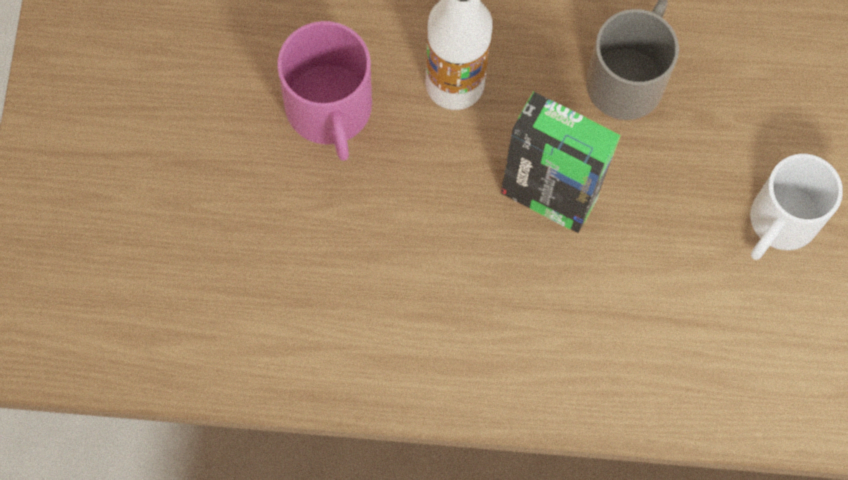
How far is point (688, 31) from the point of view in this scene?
1652 millimetres

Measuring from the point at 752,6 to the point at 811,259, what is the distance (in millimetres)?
278

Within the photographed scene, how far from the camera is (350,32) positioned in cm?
153.6

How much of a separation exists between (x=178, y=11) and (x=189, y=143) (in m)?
0.147

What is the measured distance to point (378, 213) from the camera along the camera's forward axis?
1.586 meters

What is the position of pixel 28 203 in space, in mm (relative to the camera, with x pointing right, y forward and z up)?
(-392, 1583, 36)

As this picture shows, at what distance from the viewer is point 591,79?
1597 mm

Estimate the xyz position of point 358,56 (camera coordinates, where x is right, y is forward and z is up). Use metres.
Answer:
(-0.064, 1.573, 0.181)

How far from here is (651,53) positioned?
1626 millimetres

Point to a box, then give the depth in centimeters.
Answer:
[557, 161], 144.2 centimeters

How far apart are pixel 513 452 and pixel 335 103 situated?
828 mm

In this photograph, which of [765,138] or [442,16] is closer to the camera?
[442,16]

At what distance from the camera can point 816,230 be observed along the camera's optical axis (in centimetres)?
153.7

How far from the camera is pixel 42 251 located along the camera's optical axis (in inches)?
61.73

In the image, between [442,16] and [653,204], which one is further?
[653,204]

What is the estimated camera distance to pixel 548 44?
5.396ft

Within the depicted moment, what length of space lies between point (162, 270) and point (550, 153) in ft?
1.333
